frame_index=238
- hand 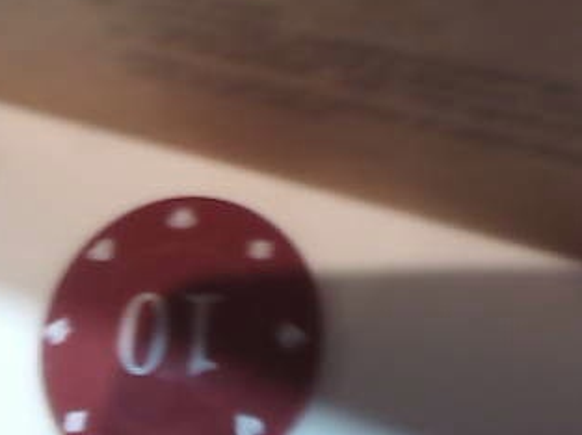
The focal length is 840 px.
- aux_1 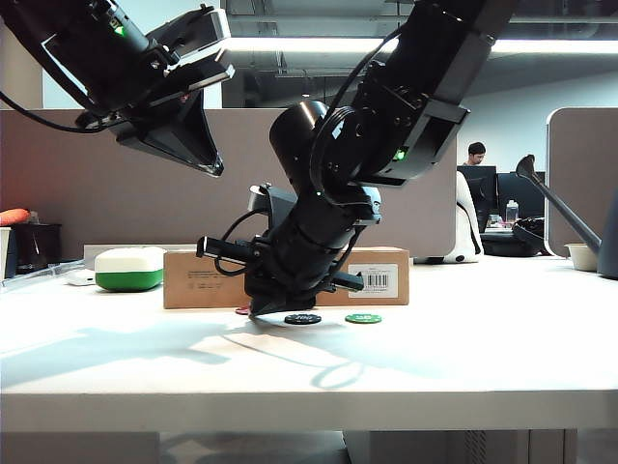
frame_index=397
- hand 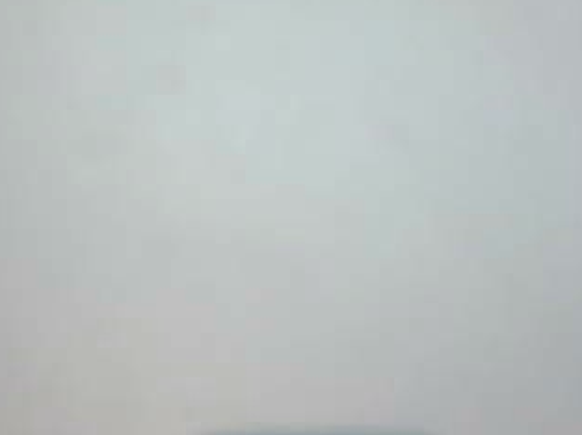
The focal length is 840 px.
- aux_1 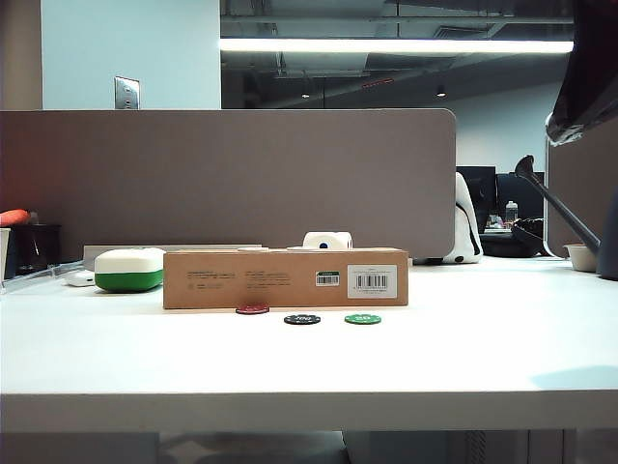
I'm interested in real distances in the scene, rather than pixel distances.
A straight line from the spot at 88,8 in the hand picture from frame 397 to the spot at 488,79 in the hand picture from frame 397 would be 145 millimetres long.
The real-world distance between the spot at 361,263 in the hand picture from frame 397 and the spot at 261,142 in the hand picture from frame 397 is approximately 52 millimetres.
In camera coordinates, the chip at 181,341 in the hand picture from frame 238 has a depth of 113 millimetres.
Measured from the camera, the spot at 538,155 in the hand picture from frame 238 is 86 millimetres away.
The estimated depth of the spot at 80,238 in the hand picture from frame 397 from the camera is 272 millimetres.
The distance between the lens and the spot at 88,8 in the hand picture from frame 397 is 301 millimetres.
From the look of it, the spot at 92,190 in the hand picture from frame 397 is 278 millimetres from the camera.
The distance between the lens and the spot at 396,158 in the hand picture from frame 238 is 99 millimetres.
